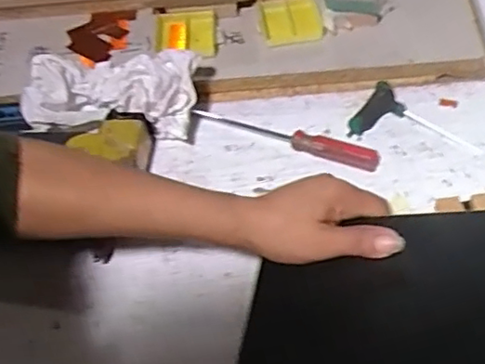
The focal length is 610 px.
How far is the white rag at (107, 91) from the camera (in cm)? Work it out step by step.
Edges: (23, 90), (197, 100)
Physical size ~ 17.5 cm
Size in the image = sqrt((197 - 23)**2 + (100 - 90)**2) = 174 px
Distance = focal length * physical size / size in the image = 610 * 17.5 / 174 = 61.4 cm
